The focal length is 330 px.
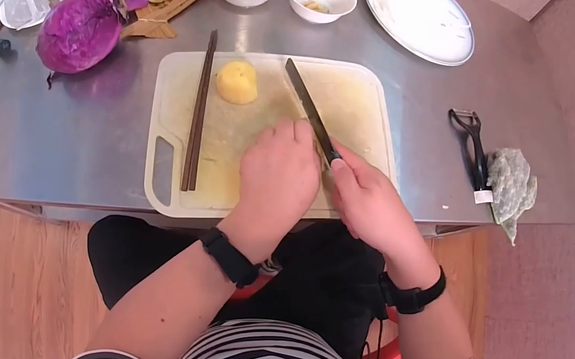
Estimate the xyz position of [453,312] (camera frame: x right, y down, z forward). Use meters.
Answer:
(0.201, 0.156, 0.330)

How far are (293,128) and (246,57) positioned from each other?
144 mm

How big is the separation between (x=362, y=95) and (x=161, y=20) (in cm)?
33.6

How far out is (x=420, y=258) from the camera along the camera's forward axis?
0.323 m

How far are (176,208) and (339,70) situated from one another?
0.311 metres

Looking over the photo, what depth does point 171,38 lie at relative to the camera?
0.443m

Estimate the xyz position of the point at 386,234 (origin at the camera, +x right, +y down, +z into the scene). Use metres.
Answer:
(0.102, 0.056, 0.322)

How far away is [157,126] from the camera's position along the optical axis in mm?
401

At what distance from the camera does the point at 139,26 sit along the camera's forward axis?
434mm

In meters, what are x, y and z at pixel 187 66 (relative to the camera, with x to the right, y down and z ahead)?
(-0.141, -0.162, 0.428)

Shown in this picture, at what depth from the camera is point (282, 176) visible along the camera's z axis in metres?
0.356

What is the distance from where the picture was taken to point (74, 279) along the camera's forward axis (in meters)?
0.976

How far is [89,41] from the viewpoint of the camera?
339 millimetres

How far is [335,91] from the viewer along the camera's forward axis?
46.6 centimetres

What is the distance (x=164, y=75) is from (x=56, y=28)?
176 mm

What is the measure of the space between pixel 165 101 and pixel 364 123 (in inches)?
11.05

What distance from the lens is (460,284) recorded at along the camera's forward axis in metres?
1.219

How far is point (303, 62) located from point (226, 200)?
0.240m
